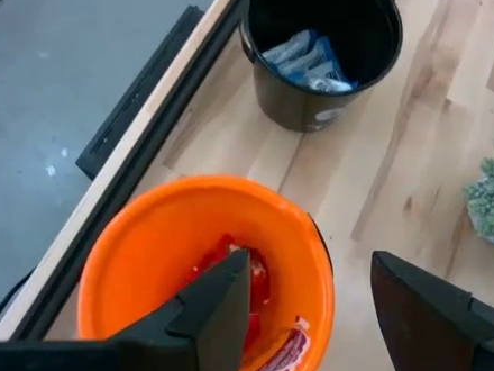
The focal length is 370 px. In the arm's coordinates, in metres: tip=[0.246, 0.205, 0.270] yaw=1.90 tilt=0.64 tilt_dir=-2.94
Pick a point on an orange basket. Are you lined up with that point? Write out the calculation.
Orange basket: at (140, 255)
Going straight down, the gripper lands at: (267, 294)
Offset right in the picture ~ -0.100 m
Offset up in the picture ~ 0.026 m
Picture right, in the arm's axes = (cos(yaw), sin(yaw)) = (cos(1.90), sin(1.90)) = (-0.323, 0.946)
Picture up, in the arm's axes = (-sin(yaw), cos(yaw)) = (-0.946, -0.323)
Move = offset right * picture right + offset up * picture up = -0.100 * (-0.323, 0.946) + 0.026 * (-0.946, -0.323) = (0.008, -0.103) m
New position = tip + move = (0.246, 0.205) + (0.008, -0.103) = (0.254, 0.102) m
Distance to move = sqrt(0.008**2 + (-0.103)**2) = 0.103 m
Lined up (within 0.02 m)? 0.103 >= 0.02, so no
